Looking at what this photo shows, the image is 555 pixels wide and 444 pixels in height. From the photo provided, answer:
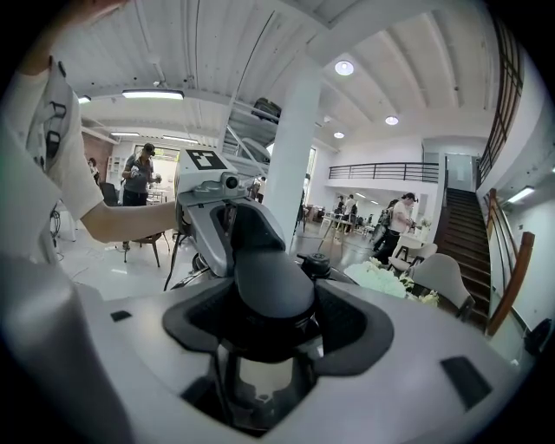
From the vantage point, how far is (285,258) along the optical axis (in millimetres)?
121

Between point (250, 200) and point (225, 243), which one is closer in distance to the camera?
point (225, 243)

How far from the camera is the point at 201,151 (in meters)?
0.186

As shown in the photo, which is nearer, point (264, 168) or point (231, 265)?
point (231, 265)

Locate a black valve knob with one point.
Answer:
(313,264)

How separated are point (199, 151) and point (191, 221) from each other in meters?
0.128

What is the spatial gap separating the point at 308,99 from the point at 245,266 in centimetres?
131.6

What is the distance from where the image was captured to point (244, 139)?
110.8 centimetres

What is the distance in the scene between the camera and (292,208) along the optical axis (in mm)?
1039

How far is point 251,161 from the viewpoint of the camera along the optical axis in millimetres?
1132

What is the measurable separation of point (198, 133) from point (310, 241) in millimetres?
4605

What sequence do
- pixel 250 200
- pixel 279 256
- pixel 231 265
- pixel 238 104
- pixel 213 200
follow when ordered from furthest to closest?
1. pixel 238 104
2. pixel 250 200
3. pixel 213 200
4. pixel 279 256
5. pixel 231 265

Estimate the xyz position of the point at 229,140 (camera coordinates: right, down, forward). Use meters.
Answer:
(-0.669, -1.080, 1.646)

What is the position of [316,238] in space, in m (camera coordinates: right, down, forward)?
(1.130, 0.600, 3.637)

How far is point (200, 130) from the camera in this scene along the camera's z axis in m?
3.290

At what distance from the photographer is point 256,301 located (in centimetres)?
6.7

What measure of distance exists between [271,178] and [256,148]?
421 mm

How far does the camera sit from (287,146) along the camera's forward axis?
0.912 metres
